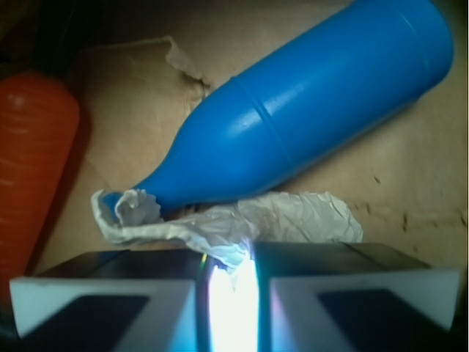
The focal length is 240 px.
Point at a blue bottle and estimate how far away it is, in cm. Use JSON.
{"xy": [367, 62], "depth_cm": 5.6}
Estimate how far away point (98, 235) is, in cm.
9.4
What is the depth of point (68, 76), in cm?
9.2
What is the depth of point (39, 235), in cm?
9.7
